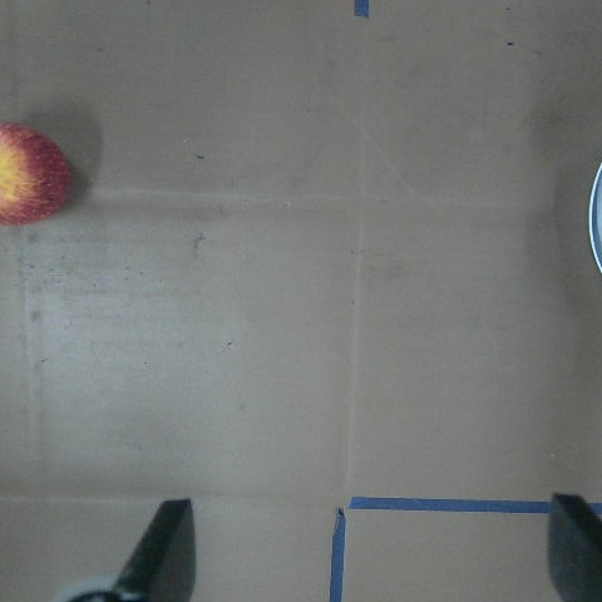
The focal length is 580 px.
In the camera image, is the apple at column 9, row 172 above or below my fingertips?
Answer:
Above
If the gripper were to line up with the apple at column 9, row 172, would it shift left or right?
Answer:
Left
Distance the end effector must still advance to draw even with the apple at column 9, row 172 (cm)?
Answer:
About 21.5cm
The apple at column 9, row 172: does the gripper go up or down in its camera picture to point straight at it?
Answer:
Up
